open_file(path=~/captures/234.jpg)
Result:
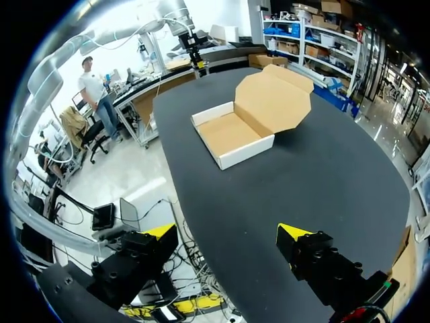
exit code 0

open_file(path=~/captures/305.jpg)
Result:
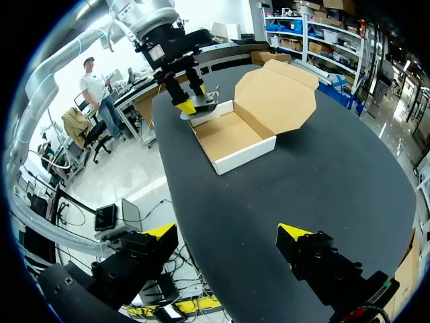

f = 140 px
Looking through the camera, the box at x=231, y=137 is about 0.35 meters away.
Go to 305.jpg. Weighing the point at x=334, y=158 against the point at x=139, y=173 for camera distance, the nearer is the point at x=334, y=158.
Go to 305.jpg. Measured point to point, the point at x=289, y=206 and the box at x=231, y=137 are 0.21 meters apart.
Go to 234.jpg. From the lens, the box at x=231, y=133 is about 0.38 meters away.
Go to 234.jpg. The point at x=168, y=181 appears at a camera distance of 1.24 meters.
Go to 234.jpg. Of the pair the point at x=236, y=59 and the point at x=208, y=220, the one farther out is the point at x=236, y=59.
